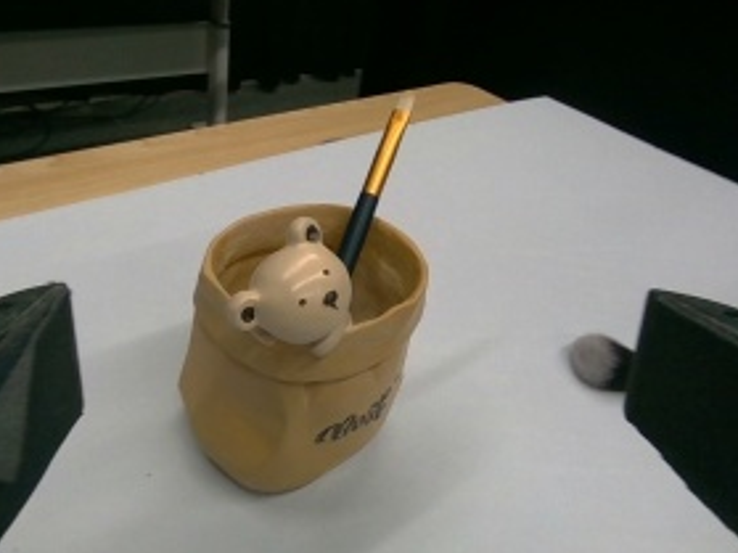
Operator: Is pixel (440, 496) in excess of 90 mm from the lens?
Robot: Yes
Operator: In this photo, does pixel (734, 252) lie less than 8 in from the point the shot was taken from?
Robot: No
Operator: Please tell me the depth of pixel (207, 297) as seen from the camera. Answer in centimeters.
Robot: Roughly 17.4 cm
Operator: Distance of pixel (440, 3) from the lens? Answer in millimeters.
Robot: Roughly 1371 mm
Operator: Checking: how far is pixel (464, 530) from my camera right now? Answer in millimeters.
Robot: Roughly 212 mm
